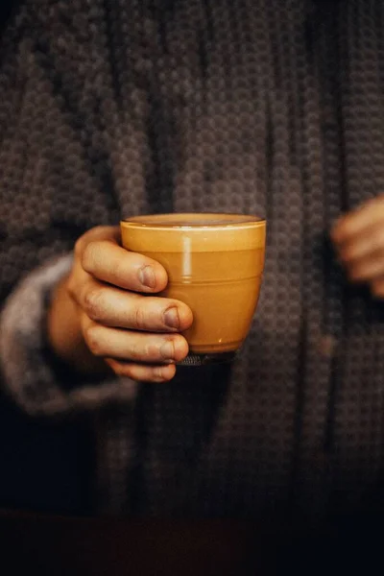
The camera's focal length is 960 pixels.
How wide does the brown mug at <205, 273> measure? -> ~7.9 centimeters
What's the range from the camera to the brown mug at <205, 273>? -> ~51.1 centimeters
